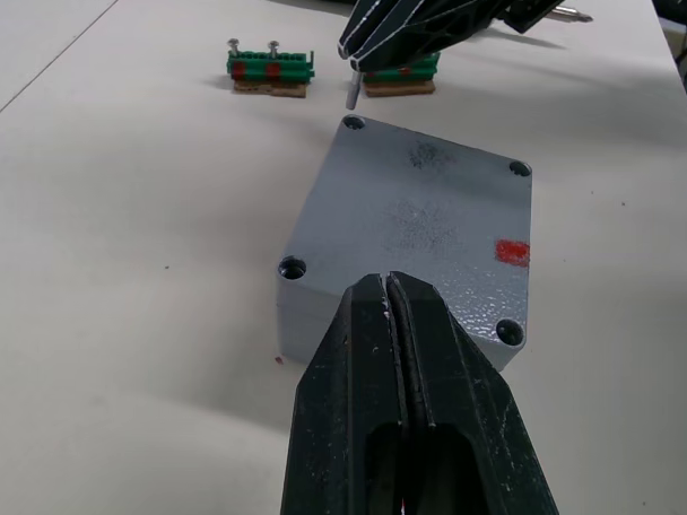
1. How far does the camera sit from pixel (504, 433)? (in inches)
2.3 in.
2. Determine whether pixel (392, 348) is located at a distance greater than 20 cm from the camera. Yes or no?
No.
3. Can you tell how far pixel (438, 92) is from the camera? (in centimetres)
27.6 cm.
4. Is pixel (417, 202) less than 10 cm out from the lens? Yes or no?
No.
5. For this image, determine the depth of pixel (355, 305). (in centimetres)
7.8 cm.
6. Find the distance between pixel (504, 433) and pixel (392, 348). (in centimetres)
2.0 cm.
